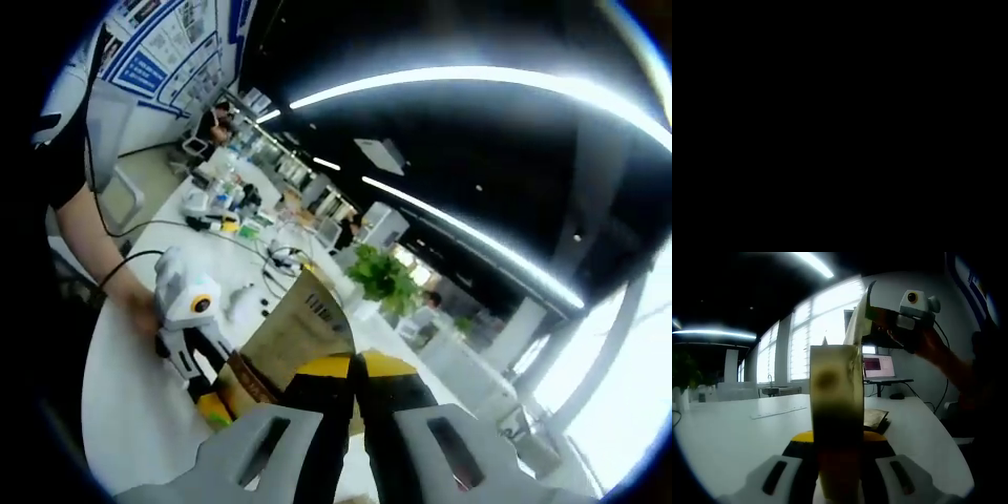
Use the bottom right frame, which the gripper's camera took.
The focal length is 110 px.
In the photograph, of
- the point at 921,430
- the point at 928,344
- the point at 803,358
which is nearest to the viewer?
the point at 928,344

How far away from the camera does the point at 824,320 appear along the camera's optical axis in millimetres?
1948

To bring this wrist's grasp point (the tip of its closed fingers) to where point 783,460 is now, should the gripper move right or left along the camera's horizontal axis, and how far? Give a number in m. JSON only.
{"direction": "left", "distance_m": 0.036}

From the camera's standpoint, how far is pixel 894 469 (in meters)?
0.045

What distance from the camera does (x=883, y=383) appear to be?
80.9 cm

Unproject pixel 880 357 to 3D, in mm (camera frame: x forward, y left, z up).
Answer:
(1108, -404, 242)

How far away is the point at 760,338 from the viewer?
3970 mm

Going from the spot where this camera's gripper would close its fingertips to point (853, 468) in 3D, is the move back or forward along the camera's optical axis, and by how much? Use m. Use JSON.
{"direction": "back", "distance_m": 0.060}

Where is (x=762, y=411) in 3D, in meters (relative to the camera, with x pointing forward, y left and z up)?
(0.431, 0.387, -0.152)

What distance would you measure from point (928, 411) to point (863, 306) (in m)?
0.462

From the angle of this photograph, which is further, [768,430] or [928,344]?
[768,430]

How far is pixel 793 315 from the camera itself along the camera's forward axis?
2618 millimetres

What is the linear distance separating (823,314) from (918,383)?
2.066m

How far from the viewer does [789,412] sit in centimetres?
44.9

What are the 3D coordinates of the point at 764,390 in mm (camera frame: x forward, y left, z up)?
(2080, 1735, -214)

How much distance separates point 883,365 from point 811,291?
273.6cm

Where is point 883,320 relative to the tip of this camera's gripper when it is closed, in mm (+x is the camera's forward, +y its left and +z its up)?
(21, -67, 143)

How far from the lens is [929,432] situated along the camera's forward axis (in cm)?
19.4

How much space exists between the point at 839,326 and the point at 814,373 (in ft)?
6.290

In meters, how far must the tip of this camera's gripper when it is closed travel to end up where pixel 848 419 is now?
0.061

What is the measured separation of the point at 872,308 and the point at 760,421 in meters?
0.449

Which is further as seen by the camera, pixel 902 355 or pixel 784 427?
pixel 902 355

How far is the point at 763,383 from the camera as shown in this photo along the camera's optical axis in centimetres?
353.1

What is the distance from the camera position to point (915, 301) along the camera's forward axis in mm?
141

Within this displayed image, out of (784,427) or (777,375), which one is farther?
(777,375)

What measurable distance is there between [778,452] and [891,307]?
175.6cm

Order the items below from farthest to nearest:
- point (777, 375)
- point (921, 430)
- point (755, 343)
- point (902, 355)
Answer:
point (755, 343) → point (777, 375) → point (902, 355) → point (921, 430)
